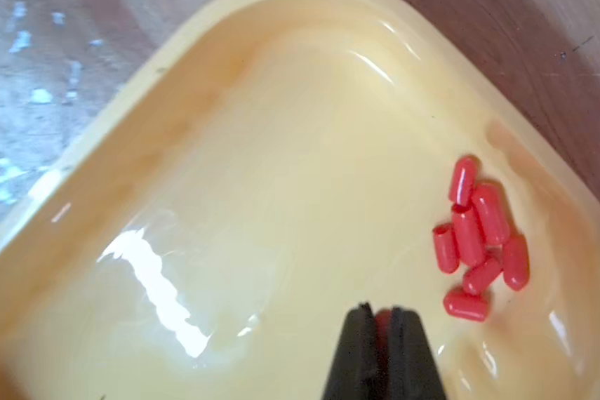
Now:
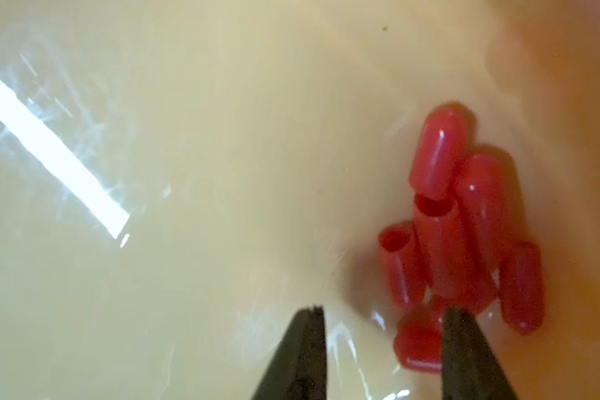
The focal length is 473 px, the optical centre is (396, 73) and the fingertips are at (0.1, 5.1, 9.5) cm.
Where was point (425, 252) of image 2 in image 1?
[459, 241]
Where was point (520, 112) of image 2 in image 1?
[504, 159]
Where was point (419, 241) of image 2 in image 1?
[455, 234]
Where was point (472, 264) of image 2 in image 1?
[484, 249]
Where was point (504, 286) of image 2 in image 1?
[504, 262]
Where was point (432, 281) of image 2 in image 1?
[464, 258]
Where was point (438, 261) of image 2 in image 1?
[467, 246]
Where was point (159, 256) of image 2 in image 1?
[328, 236]
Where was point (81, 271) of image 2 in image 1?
[293, 236]
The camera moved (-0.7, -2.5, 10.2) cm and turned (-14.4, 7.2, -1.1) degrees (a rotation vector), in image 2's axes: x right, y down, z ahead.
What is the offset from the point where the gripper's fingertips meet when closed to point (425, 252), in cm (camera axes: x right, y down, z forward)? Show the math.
Match in image 1: (459, 241)
Lens distortion: small
Without the rotation = (459, 241) rotated by (14.4, -7.2, 1.1) degrees = (395, 115)
Shift in y = 115 - 252 = -137 px
Pixels from centre = 115 - 73 = 42 px
Depth = (focal length * move down - pixels from centre * move ahead) / shift = (473 * (-2.5) - 42 * 10.2) / (-137) = (-1182.5 - 428.4) / (-137) = -1610.9 / (-137) = 11.8 cm
Right of the camera: about 0.7 cm
Down from the camera: about 4.2 cm
From the fingertips = (right, down, depth) - fingertips = (0.7, 4.2, 11.8) - (0.1, 5.1, 9.5) = (0.6, -0.9, 2.3) cm
If I closed now, would that point be between the fingertips? no
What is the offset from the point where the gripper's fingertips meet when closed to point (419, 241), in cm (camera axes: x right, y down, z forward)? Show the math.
Match in image 1: (455, 234)
Lens distortion: small
Without the rotation = (455, 234) rotated by (14.4, -7.2, 1.1) degrees = (392, 109)
Shift in y = 109 - 241 = -132 px
Pixels from centre = 109 - 73 = 36 px
Depth = (focal length * move down - pixels from centre * move ahead) / shift = (473 * (-2.5) - 36 * 10.2) / (-132) = (-1182.5 - 367.2) / (-132) = -1549.7 / (-132) = 11.7 cm
Right of the camera: about 0.6 cm
Down from the camera: about 3.9 cm
From the fingertips = (right, down, depth) - fingertips = (0.6, 3.9, 11.7) - (0.1, 5.1, 9.5) = (0.5, -1.2, 2.2) cm
If I closed now, would that point be between the fingertips? no
